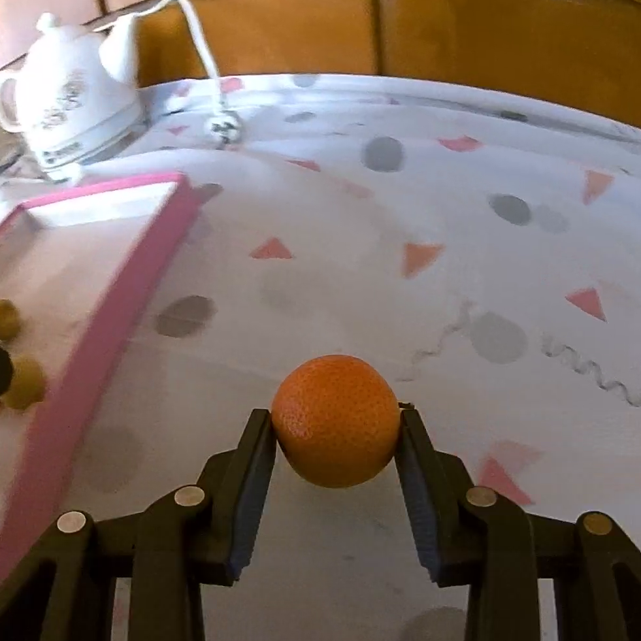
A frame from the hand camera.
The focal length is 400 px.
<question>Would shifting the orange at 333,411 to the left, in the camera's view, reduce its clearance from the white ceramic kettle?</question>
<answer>yes</answer>
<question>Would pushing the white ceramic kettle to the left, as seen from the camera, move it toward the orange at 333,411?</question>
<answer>no</answer>
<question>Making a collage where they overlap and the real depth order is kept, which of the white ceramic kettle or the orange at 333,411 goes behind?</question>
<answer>the white ceramic kettle</answer>
